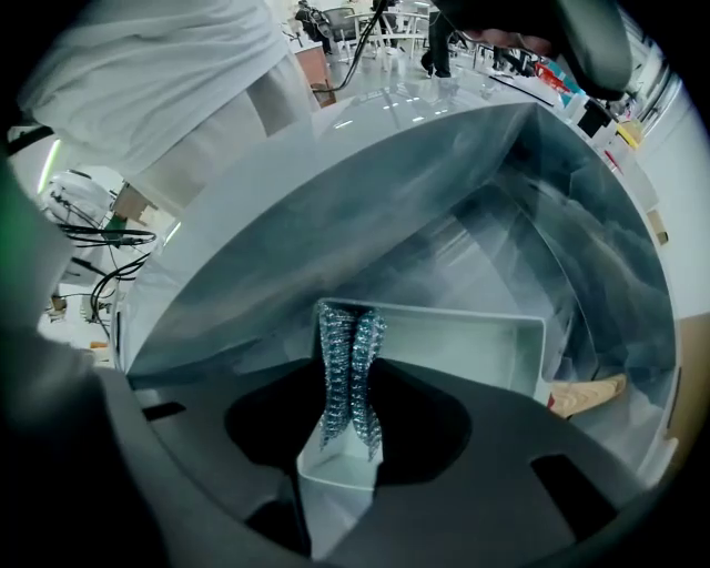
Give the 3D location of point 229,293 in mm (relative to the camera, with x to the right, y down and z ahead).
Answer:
(-60, 8, 69)

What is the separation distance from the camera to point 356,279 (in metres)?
0.158

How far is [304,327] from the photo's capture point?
0.149m

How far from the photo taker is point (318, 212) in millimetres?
66

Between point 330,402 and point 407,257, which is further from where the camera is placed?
point 407,257

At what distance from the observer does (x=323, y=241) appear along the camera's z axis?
0.275 feet

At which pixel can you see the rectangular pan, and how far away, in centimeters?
(470, 346), 12.7 centimeters

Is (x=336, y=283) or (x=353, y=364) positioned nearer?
(x=353, y=364)

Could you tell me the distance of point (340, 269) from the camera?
0.126m

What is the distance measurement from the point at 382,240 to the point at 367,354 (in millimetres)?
85

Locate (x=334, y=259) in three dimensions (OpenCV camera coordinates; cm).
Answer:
(-1.3, -1.1, 10.7)

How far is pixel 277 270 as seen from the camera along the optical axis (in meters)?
0.080

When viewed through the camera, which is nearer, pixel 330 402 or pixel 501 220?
pixel 330 402

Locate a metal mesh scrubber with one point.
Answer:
(345,332)

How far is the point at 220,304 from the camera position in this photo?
0.070 meters

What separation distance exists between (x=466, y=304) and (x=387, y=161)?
0.471 feet

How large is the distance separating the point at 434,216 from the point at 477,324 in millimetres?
114

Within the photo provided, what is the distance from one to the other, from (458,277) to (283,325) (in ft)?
0.581

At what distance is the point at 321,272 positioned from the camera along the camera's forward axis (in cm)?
11.1

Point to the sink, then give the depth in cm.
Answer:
(333,211), 7.0 cm
